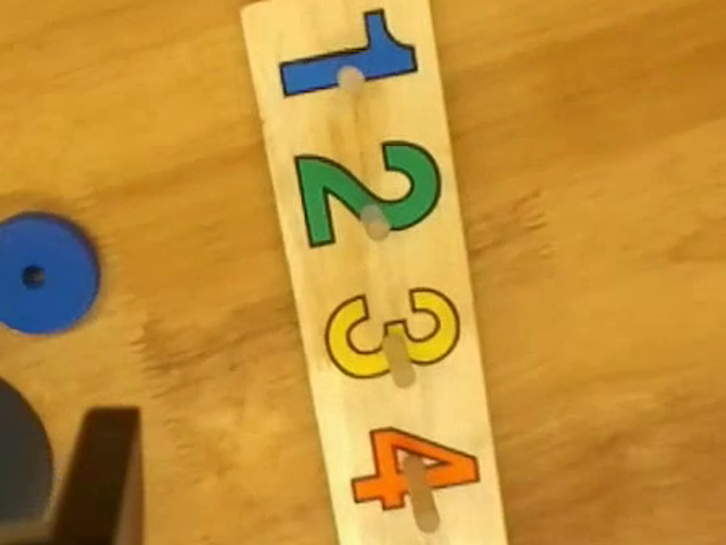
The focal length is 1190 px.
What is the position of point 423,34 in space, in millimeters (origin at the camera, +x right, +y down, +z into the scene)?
(17, -68, 350)

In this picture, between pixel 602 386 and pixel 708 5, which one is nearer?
pixel 708 5

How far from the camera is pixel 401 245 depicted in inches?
14.35

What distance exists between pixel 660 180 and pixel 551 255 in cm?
3.9

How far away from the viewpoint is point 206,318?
372mm

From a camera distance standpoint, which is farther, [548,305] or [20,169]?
[548,305]

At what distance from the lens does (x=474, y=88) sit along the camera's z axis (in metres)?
0.361

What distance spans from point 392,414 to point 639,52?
132mm

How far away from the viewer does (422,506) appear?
38.9 centimetres

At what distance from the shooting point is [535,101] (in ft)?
1.193

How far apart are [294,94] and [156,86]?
0.136ft

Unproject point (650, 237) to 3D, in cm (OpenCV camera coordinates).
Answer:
(8.8, -1.0, 37.7)

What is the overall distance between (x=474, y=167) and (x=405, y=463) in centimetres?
9.7

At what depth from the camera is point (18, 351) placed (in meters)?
0.370

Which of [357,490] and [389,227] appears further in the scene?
[357,490]

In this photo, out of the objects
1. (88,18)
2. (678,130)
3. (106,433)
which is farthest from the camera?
(678,130)

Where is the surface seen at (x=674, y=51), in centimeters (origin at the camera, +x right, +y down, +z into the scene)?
(9.1, -6.5, 36.3)

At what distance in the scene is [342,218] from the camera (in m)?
0.361

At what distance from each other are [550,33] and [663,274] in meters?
0.084

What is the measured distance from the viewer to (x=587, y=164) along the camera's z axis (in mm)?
370

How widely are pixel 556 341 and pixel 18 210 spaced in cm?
17.4

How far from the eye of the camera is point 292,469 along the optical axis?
387 mm

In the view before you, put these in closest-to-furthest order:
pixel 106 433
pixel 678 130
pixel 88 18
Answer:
pixel 106 433
pixel 88 18
pixel 678 130
